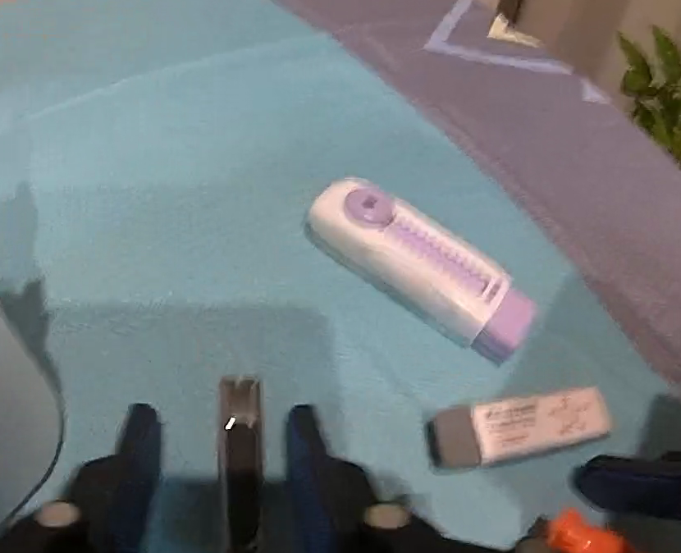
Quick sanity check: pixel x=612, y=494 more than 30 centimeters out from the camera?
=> No.
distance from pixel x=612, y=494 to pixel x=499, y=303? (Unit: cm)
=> roughly 6.7 centimeters
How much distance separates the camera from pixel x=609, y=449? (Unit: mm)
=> Close to 137 millimeters.
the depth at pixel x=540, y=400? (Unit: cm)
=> Estimated at 13.3 centimeters.
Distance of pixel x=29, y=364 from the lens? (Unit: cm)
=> It's roughly 10.1 centimeters from the lens.
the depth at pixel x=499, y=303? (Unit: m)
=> Roughly 0.147 meters.
